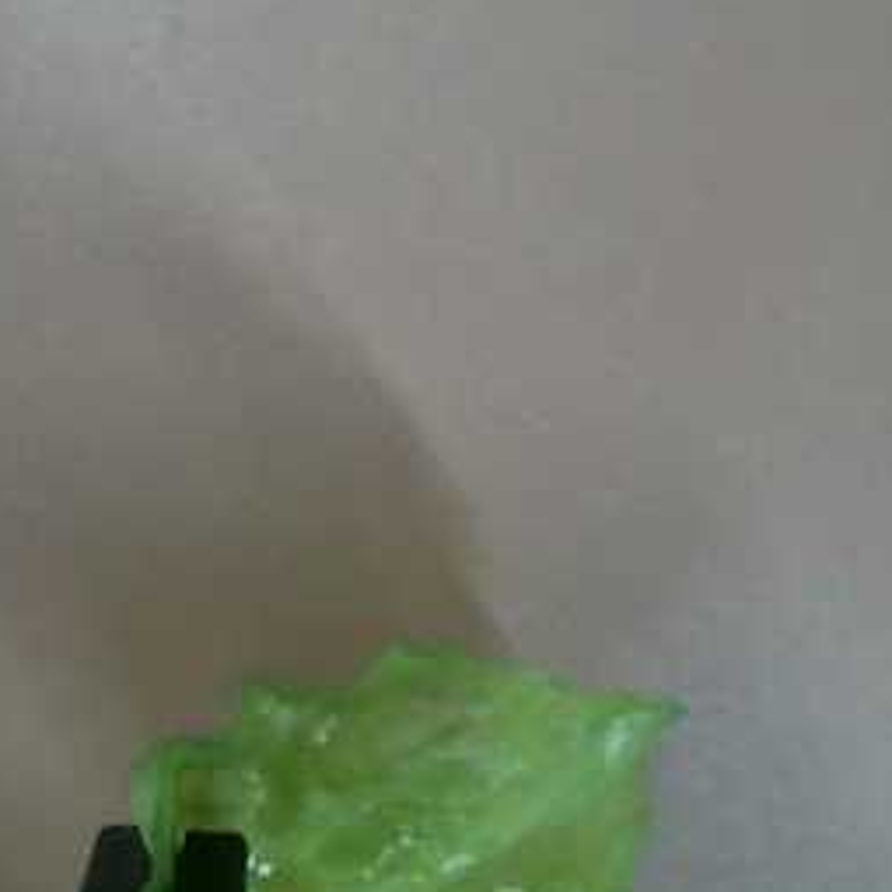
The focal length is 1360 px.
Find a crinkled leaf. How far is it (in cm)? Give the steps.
Position in the image: (439, 816)
Edge pixels: (134, 772), (626, 881)
Apparent size = sqrt((626 - 134)^2 + (881 - 772)^2) = 504 px
Real size: about 6.8 cm
Depth = focal length * real size / apparent size = 1360 * 6.8 / 504 = 18.3 cm
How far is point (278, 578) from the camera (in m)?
0.23
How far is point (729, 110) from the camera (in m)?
0.22
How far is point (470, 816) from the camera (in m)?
0.18
